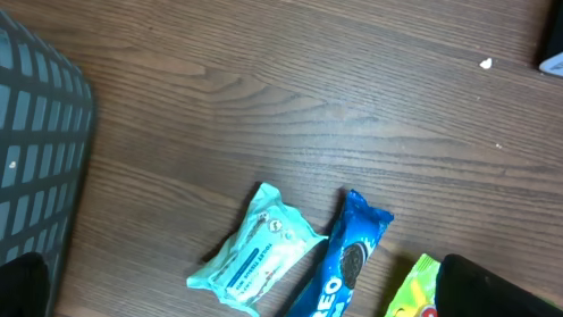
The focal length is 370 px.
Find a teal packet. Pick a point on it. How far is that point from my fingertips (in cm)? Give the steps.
Where the fingertips would meet: pixel (234, 274), depth ≈ 9.5 cm
Teal packet: pixel (275, 238), depth ≈ 35.7 cm
Ahead = object depth - fingertip depth = 35.7 - 9.5 = 26.2 cm
Right of the fingertips ≈ 3.7 cm
Down from the fingertips ≈ 5.7 cm
Total distance = √(ahead² + right² + down²) = √(26.2² + 3.7² + 5.7²) = 27.1 cm
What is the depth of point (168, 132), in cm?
39.3
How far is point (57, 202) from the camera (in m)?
0.316
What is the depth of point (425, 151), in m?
0.384
